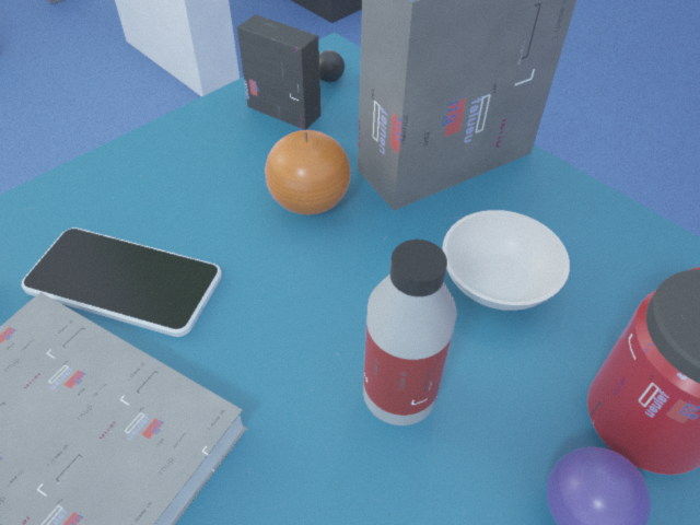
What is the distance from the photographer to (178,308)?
1.553ft

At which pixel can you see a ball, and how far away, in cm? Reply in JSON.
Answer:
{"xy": [330, 66], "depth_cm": 65.9}

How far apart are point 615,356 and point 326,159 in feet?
0.86

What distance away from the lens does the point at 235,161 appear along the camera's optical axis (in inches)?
23.53

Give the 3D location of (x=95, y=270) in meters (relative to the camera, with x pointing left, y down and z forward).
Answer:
(0.204, 0.007, 0.497)

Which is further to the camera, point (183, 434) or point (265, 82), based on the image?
point (265, 82)

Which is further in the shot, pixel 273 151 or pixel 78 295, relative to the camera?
pixel 273 151

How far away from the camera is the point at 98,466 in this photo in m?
0.37

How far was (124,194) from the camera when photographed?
1.858 feet

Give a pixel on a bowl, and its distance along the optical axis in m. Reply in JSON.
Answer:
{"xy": [505, 259], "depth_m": 0.515}

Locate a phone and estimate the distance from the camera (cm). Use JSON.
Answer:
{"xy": [125, 281], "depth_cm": 49.0}

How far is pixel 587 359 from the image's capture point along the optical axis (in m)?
0.46

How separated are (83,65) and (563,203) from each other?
2133mm

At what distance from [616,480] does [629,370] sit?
6.4cm

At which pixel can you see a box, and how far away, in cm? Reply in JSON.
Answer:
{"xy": [280, 70], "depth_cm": 59.1}

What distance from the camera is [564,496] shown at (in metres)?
0.35

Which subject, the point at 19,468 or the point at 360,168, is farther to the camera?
the point at 360,168

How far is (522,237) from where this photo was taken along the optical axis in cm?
51.4

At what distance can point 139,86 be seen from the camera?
2149 mm

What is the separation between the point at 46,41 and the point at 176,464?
2.42 meters

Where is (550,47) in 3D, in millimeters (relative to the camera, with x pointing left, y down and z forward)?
(-166, -178, 514)
